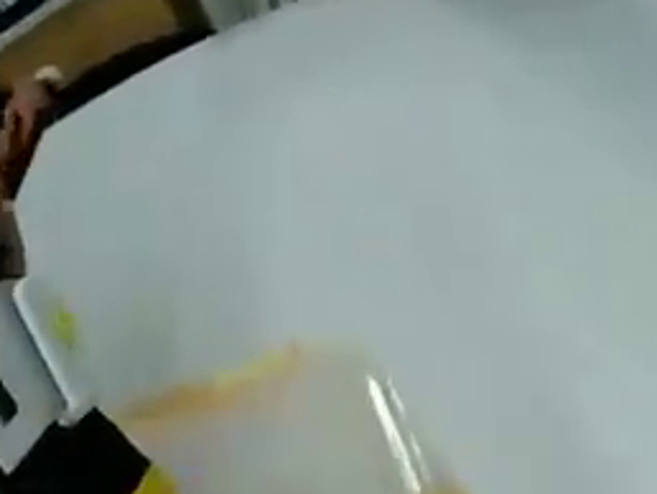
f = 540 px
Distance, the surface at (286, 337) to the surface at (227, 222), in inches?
4.2 in
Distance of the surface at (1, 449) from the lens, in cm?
9.0 cm
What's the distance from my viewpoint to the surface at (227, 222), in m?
0.342 m
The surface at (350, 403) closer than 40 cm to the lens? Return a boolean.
True
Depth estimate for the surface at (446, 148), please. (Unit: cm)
32.4 cm
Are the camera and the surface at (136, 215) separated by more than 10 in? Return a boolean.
True
